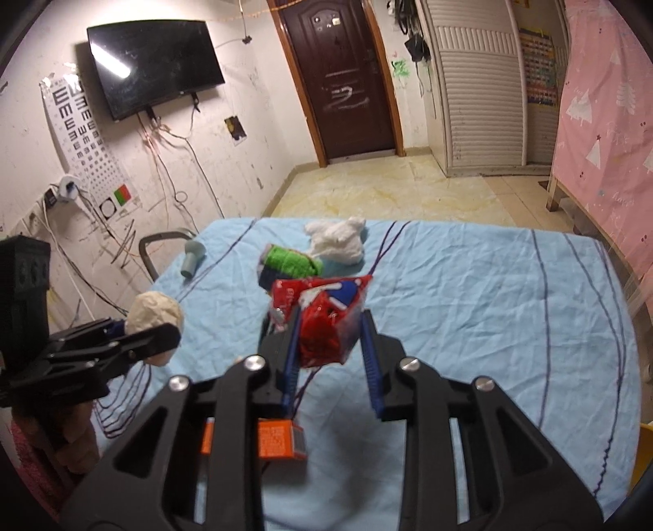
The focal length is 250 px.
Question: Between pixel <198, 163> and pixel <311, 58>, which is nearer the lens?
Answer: Pretty sure it's pixel <198, 163>.

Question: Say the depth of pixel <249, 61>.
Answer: Depth: 1.69 metres.

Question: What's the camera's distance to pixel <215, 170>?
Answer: Around 1.37 metres.

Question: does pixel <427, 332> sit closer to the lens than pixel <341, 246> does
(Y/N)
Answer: Y

